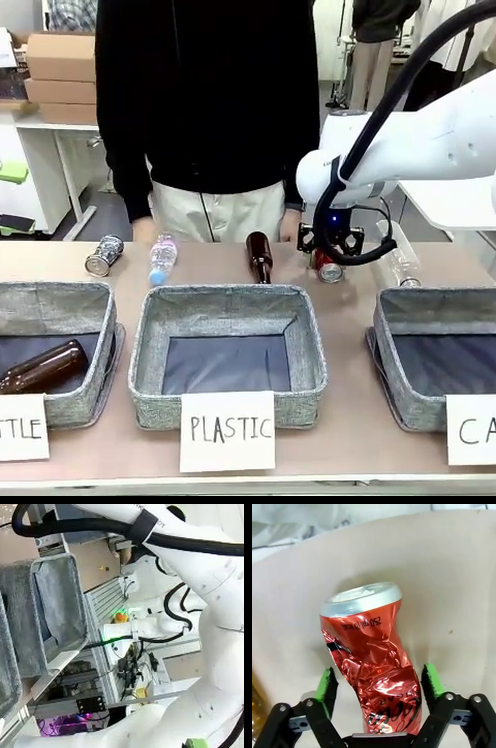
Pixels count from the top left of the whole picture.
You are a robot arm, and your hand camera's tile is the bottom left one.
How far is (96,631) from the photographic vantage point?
2.085 m

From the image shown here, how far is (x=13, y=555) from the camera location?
0.843 metres

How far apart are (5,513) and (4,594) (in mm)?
270

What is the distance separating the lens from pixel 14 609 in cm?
67.6

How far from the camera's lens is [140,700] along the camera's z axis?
238.9cm

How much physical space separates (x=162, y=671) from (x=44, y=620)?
94.66 inches

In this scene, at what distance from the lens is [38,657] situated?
690 millimetres

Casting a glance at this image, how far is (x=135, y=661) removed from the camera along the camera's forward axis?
8.467 feet

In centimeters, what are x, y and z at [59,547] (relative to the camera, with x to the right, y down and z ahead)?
(-31.1, -40.4, 194.2)

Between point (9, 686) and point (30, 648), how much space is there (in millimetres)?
126

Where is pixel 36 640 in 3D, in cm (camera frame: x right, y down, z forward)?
(-15.1, 2.5, 68.2)

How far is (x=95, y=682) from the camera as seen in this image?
2.432 meters

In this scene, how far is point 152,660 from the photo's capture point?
11.033ft

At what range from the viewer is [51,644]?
3.014 feet

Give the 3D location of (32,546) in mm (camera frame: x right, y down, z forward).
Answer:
(-226, -208, 970)

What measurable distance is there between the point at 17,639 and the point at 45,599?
26.1cm
